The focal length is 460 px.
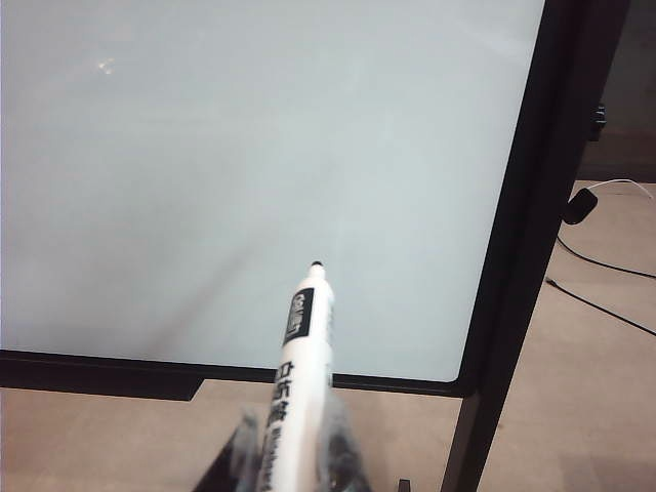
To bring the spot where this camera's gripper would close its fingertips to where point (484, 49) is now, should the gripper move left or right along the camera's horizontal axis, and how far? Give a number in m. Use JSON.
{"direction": "right", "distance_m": 0.089}

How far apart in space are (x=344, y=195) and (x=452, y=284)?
10.3 centimetres

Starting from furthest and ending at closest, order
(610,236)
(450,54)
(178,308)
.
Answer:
(610,236), (178,308), (450,54)

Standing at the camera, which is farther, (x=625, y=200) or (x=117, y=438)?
(x=625, y=200)

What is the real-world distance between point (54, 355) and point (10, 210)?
0.136 meters

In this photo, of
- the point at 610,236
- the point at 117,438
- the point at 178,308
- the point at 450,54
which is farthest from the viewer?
the point at 610,236

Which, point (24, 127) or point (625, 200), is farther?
point (625, 200)

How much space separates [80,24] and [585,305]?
165.6 cm

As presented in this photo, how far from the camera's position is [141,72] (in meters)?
0.272

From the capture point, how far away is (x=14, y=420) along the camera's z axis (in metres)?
1.178

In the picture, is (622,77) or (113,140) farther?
(622,77)

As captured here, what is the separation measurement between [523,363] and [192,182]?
125.3 cm

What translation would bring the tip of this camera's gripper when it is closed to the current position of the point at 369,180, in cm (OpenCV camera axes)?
(3.2, -7.8, 20.0)

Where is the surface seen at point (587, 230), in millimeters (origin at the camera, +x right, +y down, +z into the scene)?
(1092, -62, 2016)

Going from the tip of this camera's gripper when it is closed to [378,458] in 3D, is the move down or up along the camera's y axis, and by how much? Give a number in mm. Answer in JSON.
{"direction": "down", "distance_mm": 459}

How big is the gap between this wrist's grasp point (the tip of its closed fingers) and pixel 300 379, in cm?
1.0

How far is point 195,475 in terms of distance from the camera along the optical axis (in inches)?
41.75

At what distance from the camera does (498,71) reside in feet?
0.840

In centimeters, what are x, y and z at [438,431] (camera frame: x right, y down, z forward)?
(25.6, 45.7, 114.8)

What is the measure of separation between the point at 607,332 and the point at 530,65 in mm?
1452

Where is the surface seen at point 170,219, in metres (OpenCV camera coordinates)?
(-0.112, -0.017, 0.322)

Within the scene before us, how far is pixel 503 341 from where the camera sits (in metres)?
0.341

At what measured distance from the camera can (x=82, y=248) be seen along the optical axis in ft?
1.112

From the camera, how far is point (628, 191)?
7.789ft

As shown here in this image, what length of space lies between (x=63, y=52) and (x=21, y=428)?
1.228 meters

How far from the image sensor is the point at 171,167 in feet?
0.990

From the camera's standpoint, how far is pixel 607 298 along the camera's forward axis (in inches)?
62.80
